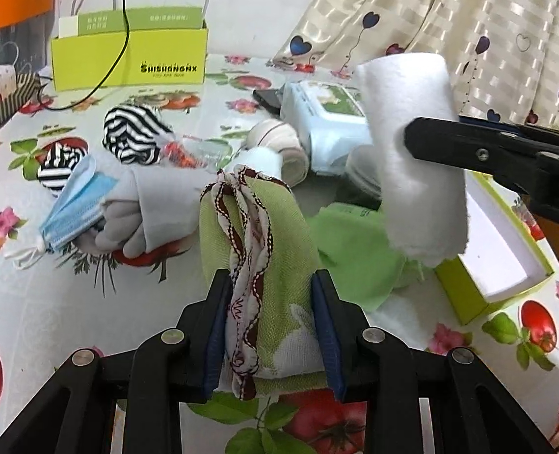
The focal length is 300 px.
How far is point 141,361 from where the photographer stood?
67 millimetres

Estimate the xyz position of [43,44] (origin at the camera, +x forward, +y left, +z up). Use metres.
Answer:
(0.425, 0.530, 0.399)

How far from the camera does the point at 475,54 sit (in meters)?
0.62

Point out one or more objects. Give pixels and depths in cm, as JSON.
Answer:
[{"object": "white cloth", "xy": [425, 204], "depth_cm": 13.0}, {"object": "folded green towel", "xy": [266, 246], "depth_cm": 11.7}, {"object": "light green cloth", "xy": [357, 251], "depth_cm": 19.7}, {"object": "blue face mask", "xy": [77, 207], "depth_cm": 19.0}, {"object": "grey cloth", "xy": [153, 212], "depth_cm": 17.5}]

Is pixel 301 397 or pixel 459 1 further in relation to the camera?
pixel 459 1

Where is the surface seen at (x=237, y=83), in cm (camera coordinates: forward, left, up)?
(47.4, 7.2, 24.7)

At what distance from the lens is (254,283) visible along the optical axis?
0.11m

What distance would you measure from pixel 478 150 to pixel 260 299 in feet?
0.33

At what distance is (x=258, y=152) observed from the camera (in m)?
0.24

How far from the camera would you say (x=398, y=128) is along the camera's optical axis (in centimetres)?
12.8

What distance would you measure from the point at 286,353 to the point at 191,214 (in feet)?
0.40

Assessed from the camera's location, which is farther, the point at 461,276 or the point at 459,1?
the point at 459,1

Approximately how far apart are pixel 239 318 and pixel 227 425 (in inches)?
3.55

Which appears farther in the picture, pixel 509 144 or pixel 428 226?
pixel 428 226

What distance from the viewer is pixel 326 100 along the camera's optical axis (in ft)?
1.00

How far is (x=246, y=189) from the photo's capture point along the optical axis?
13.6 cm

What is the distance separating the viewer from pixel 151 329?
16.9 cm

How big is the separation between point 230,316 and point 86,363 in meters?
0.05
